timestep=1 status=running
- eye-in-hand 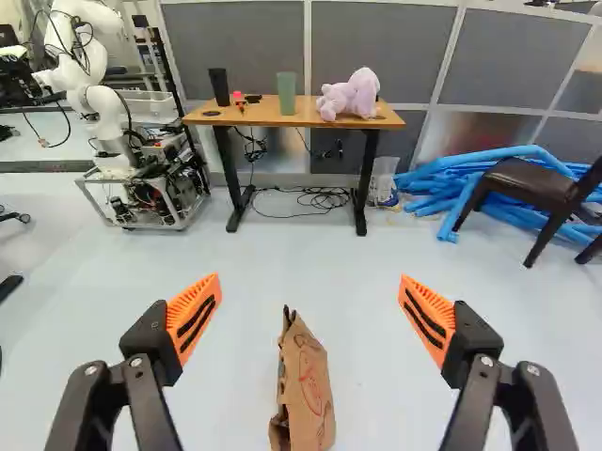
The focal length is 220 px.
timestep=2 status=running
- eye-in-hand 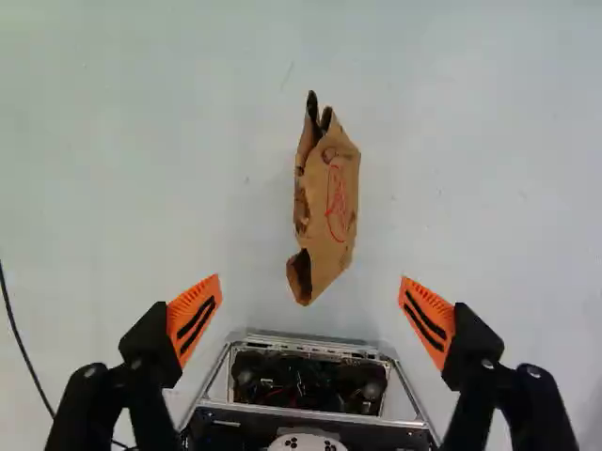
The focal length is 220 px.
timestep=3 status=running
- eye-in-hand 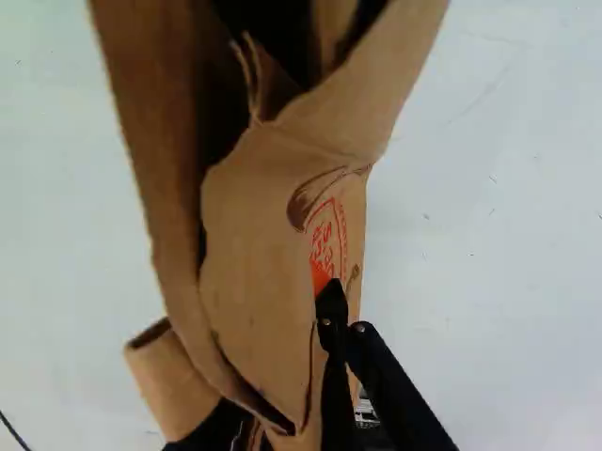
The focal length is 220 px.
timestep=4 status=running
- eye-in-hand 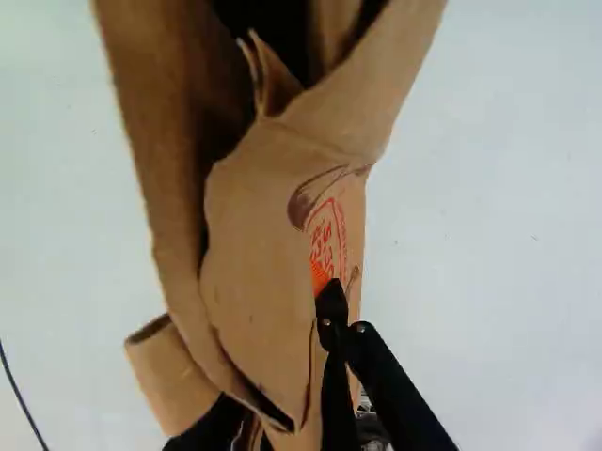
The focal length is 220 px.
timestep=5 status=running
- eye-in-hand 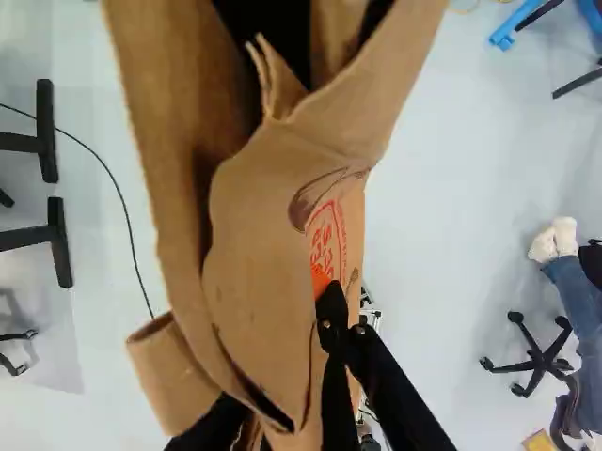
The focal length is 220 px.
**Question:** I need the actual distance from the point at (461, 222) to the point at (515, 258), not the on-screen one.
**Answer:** about 0.4 m

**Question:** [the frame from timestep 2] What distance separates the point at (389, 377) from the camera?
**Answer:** about 0.7 m

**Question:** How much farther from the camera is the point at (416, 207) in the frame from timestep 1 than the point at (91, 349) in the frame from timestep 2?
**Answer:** 0.8 m

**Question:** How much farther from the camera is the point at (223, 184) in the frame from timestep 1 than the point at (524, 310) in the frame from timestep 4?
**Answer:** 1.2 m

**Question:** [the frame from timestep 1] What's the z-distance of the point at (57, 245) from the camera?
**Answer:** about 1.4 m

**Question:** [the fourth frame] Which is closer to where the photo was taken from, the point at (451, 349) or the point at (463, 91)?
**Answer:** the point at (463, 91)

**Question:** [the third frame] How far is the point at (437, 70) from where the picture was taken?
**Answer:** about 0.4 m

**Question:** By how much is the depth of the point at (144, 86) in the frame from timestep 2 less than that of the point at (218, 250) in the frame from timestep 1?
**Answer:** 0.7 m

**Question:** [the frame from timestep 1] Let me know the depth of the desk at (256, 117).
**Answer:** about 1.0 m

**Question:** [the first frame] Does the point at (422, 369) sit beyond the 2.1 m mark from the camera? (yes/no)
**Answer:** no

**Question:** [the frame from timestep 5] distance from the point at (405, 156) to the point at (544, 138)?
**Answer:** about 0.8 m

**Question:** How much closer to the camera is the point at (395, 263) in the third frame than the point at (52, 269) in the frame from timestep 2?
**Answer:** 0.2 m

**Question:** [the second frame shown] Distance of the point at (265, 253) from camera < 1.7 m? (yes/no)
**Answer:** yes

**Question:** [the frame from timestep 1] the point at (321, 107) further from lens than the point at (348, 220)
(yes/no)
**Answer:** no

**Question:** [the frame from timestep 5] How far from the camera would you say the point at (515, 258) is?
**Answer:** about 1.4 m

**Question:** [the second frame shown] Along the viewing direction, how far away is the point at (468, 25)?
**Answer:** about 0.6 m

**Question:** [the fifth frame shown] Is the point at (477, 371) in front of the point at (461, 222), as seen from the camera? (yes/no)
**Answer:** no

